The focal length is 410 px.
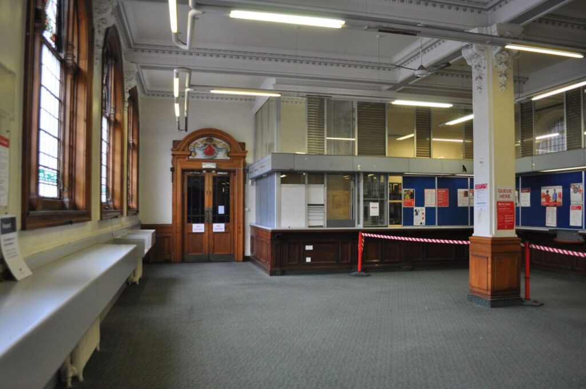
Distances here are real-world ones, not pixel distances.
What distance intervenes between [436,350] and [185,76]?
765 cm

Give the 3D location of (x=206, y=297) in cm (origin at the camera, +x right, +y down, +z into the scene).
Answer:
(-131, 156, 620)

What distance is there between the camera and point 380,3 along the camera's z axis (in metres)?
5.72

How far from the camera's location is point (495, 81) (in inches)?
227

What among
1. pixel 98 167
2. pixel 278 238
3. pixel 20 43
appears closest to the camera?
pixel 20 43

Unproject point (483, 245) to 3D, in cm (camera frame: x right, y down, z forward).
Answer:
(268, 72, 572)

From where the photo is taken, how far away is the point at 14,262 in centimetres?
241

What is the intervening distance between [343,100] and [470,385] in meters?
6.75

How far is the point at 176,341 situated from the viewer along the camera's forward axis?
410 cm

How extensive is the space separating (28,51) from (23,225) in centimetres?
121

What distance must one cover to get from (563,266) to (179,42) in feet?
26.5

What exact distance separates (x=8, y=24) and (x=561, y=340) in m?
5.51

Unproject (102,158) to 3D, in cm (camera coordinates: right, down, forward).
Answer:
(-278, -52, 596)

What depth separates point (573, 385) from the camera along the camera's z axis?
10.3 feet

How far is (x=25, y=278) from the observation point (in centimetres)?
245

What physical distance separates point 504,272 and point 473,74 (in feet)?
9.55

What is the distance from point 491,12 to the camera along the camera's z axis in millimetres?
5863

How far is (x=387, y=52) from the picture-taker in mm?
7965

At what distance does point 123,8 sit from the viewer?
597 centimetres

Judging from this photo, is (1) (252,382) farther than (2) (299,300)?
No

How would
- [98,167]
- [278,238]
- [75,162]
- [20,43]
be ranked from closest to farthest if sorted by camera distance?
[20,43]
[75,162]
[98,167]
[278,238]

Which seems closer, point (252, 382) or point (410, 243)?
point (252, 382)
